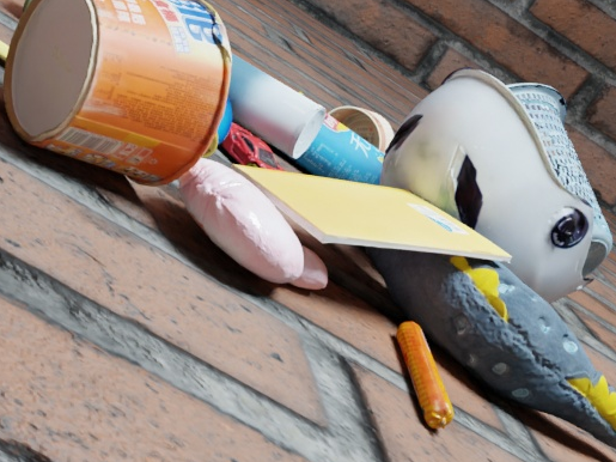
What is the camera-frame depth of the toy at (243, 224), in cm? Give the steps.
Opposite edges: (194, 164), (320, 290)
Actual size parallel to the image plane ~ 13.7 cm
Apparent size = sqrt((320 - 194)**2 + (290 - 164)**2) = 178 px
Focal length ~ 1100 px
Distance = focal length * actual size / apparent size = 1100 * 13.7 / 178 = 84.7 cm
